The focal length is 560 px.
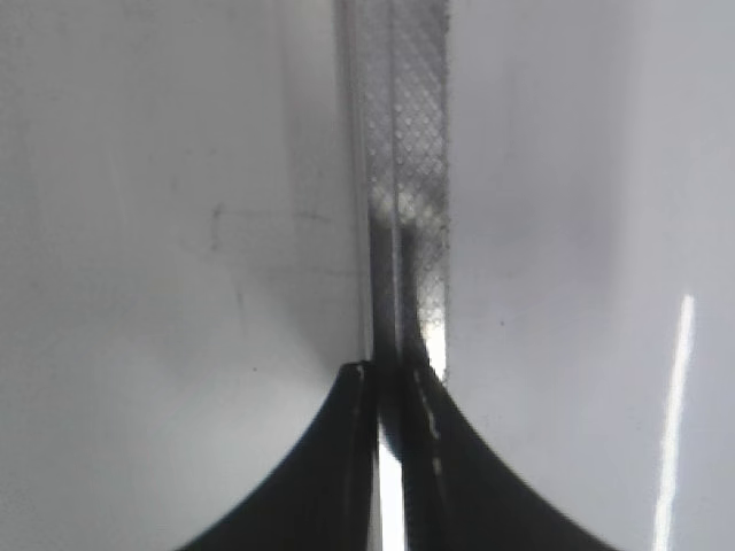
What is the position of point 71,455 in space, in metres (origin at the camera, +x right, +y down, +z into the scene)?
(-0.064, 0.043, 0.123)

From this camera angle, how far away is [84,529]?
0.421ft

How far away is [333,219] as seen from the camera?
0.364 feet

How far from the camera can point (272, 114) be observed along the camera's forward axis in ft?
0.348

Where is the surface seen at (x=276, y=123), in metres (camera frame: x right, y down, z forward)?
(-0.017, -0.025, 0.106)

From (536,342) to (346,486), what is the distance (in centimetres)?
6.4

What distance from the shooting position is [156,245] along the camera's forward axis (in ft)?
0.368

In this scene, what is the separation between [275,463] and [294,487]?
57 mm

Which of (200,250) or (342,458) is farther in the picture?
(200,250)

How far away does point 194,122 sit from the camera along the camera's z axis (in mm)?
107

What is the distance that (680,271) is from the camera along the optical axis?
12.3 cm

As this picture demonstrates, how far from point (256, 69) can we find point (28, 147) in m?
0.044

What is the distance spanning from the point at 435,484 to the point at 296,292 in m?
0.052

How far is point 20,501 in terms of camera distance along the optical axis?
4.91 inches

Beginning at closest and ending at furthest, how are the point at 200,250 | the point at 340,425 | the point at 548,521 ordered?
the point at 548,521
the point at 340,425
the point at 200,250

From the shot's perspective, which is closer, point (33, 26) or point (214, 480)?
point (33, 26)

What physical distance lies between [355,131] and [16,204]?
6.5cm

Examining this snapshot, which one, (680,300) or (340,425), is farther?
(680,300)

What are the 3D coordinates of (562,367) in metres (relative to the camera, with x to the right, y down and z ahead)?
(0.044, 0.025, 0.127)

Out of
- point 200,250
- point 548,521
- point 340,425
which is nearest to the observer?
point 548,521

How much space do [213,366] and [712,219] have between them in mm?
111

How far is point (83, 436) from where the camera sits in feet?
0.401

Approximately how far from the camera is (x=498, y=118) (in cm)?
11.0
